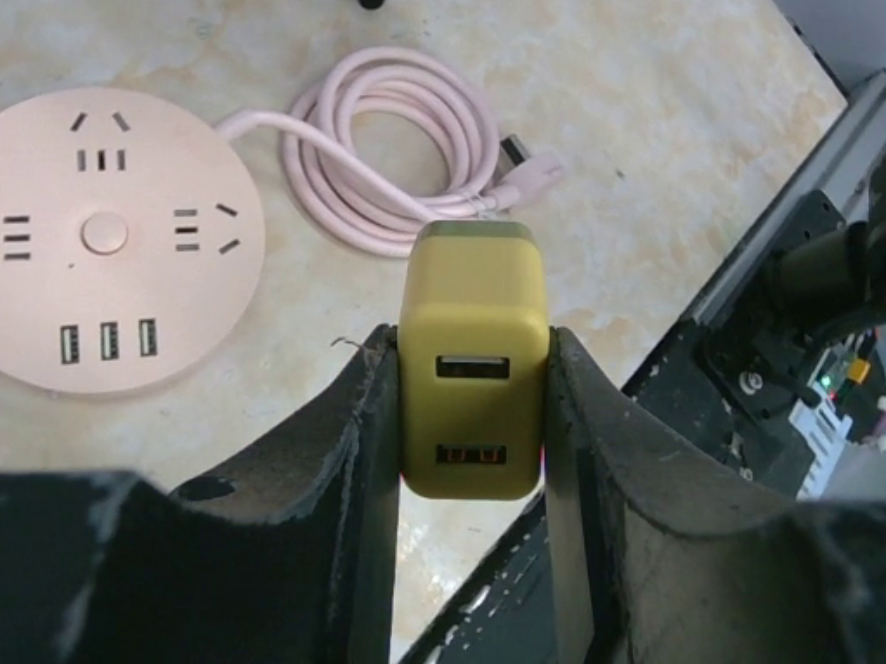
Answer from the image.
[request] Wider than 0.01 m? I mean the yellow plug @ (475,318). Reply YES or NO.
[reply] YES
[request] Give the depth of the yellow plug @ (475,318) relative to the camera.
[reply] 12.4 cm
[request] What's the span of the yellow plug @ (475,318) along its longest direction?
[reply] 5.1 cm
